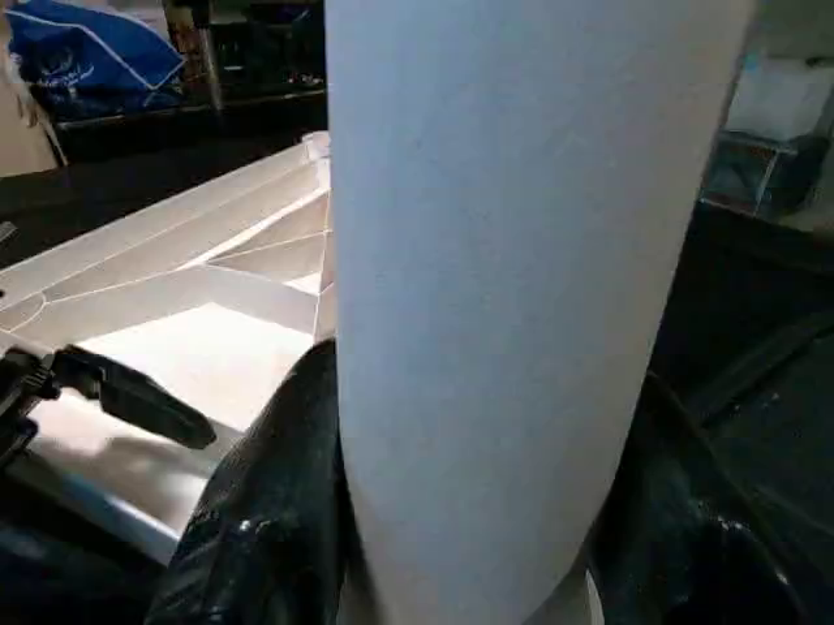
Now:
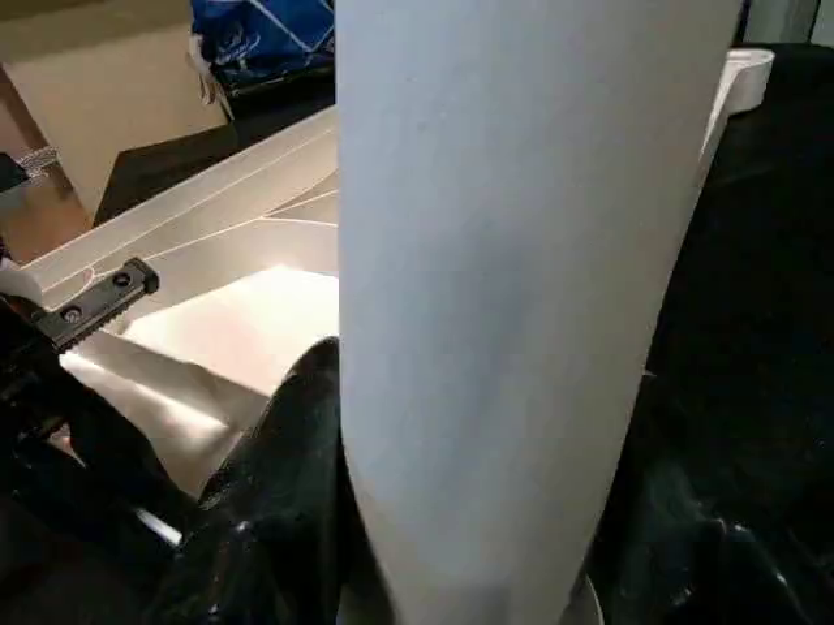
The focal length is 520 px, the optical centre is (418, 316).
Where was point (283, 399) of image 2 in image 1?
on the gripper
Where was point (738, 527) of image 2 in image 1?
on the gripper
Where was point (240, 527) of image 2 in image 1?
on the gripper
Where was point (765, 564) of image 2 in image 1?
on the gripper
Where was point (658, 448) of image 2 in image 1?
on the gripper
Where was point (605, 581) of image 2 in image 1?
on the gripper
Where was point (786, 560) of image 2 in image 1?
on the gripper
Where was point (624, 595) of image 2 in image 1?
on the gripper
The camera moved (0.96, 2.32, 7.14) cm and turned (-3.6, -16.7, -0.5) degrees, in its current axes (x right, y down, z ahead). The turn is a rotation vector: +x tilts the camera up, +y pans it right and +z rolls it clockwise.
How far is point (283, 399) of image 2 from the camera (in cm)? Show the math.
Same point in image 1: it moves with the camera, so can't triangulate
Estimated depth ≈ 7.1 cm
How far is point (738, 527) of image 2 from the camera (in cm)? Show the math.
Same point in image 1: it moves with the camera, so can't triangulate
Estimated depth ≈ 5.5 cm
